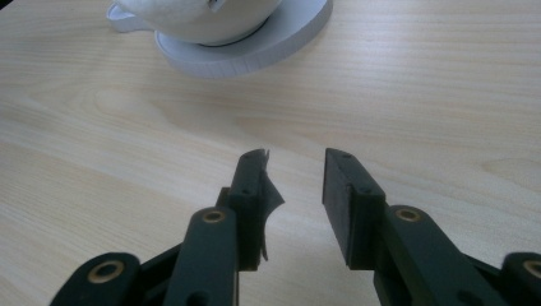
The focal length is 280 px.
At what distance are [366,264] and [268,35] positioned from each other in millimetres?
183

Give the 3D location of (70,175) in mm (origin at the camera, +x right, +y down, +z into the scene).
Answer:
(-147, 17, 203)

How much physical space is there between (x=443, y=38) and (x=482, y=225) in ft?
0.423

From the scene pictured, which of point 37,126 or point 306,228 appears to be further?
point 37,126

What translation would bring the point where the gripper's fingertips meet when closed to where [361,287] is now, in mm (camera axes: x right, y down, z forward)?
(30, 51, 5)

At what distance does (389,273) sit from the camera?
69mm

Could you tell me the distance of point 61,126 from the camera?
0.239 m

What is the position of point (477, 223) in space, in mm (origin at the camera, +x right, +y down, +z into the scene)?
(91, 31, 120)

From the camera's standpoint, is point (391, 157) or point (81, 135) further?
point (81, 135)

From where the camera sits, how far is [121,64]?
0.272 m

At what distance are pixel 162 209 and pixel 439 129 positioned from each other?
0.164m

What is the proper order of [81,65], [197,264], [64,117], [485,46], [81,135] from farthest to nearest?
[81,65]
[64,117]
[81,135]
[485,46]
[197,264]

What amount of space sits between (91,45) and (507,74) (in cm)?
38.1

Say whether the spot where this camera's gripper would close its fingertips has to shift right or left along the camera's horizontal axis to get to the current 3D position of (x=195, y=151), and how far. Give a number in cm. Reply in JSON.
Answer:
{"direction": "left", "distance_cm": 5.8}

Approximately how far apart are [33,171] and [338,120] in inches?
9.22

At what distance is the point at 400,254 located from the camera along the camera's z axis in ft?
0.198

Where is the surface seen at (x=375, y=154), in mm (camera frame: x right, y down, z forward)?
(58, 1, 151)

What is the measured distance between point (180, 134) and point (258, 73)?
74mm

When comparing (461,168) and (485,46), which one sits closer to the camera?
(461,168)

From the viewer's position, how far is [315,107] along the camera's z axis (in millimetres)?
180

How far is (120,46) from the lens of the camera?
0.294m

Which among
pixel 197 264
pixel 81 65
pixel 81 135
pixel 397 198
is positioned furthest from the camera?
pixel 81 65

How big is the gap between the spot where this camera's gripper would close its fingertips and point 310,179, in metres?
0.043

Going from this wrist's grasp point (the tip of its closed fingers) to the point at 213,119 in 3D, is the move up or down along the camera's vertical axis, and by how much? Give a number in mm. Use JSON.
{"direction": "up", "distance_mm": 30}

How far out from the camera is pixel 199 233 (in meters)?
0.063

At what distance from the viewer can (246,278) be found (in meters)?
0.131

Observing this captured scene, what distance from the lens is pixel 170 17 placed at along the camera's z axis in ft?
0.495
